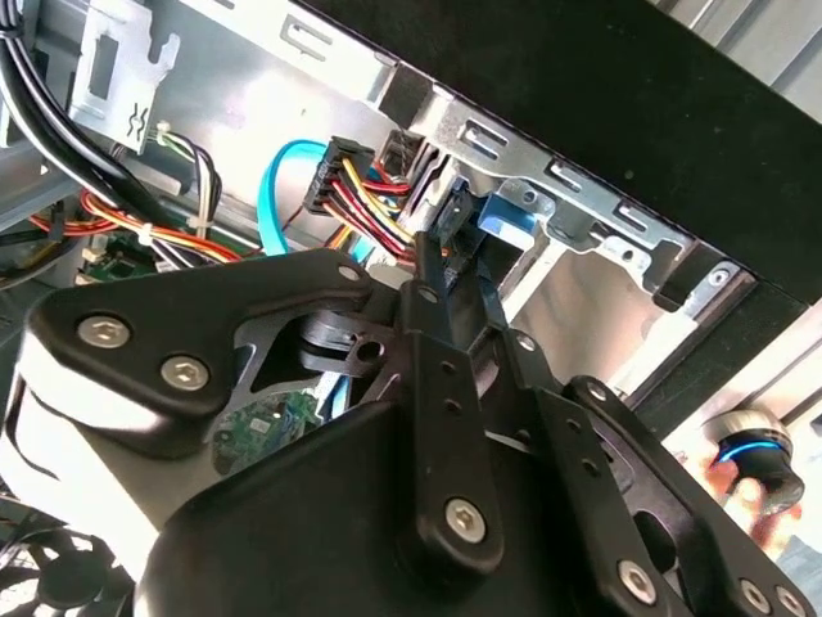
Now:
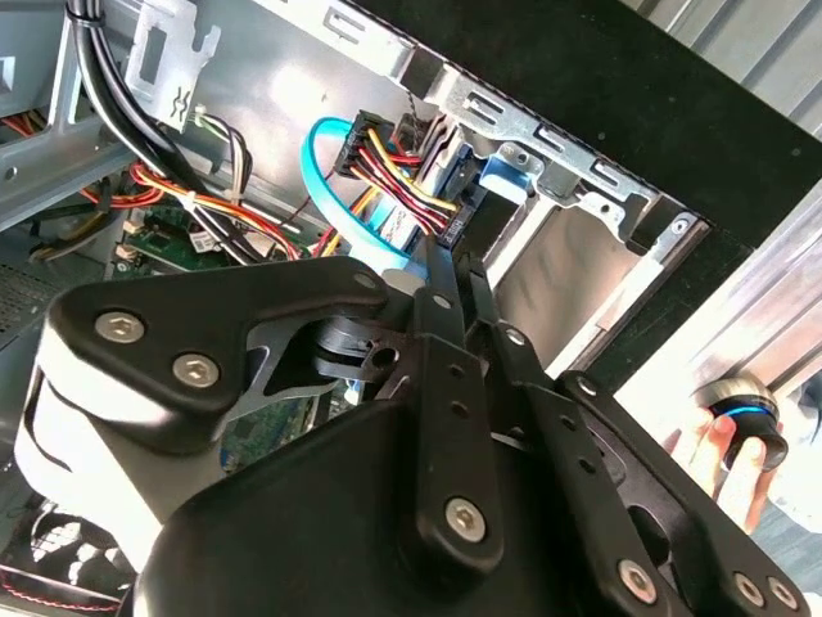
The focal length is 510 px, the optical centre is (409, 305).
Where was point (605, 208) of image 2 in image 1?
[628, 255]
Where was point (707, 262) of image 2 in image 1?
[750, 321]
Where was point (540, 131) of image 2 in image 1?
[552, 168]
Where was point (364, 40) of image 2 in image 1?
[332, 56]
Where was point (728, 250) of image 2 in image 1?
[778, 306]
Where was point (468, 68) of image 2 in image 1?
[462, 92]
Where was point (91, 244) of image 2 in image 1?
[51, 271]
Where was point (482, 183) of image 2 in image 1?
[480, 224]
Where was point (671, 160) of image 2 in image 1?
[713, 203]
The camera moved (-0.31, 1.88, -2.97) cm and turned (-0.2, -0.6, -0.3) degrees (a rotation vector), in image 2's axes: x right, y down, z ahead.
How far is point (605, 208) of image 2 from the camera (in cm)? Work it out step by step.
In image 1: (628, 255)
Lens distortion: small
Corrected for the turn = (628, 255) rotated by (0.2, 0.6, 0.3) degrees = (635, 254)
Shift in y = 254 − 208 = 46 px
Pixels from centre = 254 − 305 = -51 px
Depth = (focal length × move down − pixels from centre × move ahead) / shift = (510 × 1.88 − (-51) × (-2.97)) / 46 = (958.8 − 151.47) / 46 = 807.33 / 46 = 17.6 cm
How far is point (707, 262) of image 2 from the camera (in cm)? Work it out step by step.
In image 1: (750, 321)
Lens distortion: small
Corrected for the turn = (750, 321) rotated by (0.2, 0.6, 0.3) degrees = (758, 321)
Shift in y = 321 − 262 = 59 px
Pixels from centre = 321 − 305 = 16 px
Depth = (focal length × move down − pixels from centre × move ahead) / shift = (510 × 1.88 − 16 × (-2.97)) / 59 = (958.8 − (-47.52)) / 59 = 1006.32 / 59 = 17.1 cm
